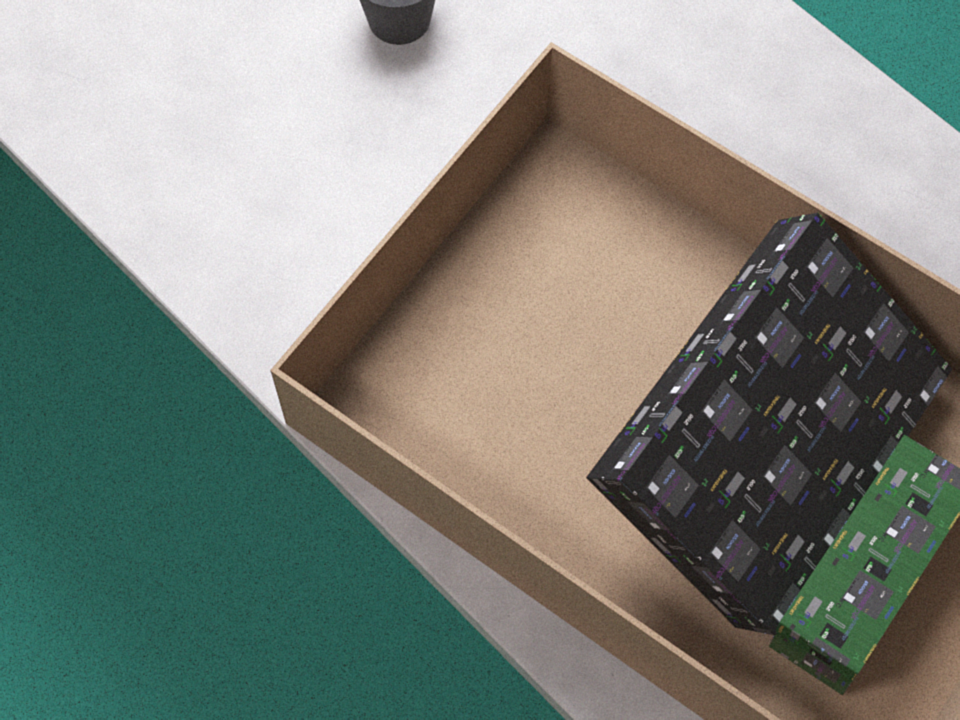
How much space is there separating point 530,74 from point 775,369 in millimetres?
351

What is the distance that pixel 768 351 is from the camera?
51.07 inches

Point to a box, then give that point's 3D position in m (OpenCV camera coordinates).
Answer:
[871,566], at (0.316, 0.167, 1.284)

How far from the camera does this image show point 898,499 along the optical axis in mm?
1308

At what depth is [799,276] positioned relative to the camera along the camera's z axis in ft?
4.312

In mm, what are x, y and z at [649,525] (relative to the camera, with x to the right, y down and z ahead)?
(135, 132, 1271)

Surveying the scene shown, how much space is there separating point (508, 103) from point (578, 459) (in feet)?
1.057

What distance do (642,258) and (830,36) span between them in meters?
0.319

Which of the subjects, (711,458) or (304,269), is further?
(304,269)

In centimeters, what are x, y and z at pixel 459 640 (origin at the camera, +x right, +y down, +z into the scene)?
(-2.6, 35.5, 201.4)

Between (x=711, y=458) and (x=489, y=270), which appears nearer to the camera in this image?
(x=711, y=458)

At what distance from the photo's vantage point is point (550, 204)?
4.924 ft

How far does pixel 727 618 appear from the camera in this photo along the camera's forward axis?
133.1 centimetres

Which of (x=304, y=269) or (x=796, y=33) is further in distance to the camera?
(x=796, y=33)

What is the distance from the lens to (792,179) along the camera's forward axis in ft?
4.976

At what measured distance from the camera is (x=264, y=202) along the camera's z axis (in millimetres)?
1503

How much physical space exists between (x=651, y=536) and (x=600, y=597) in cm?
8.6

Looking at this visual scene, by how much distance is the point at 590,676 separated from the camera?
132.4cm
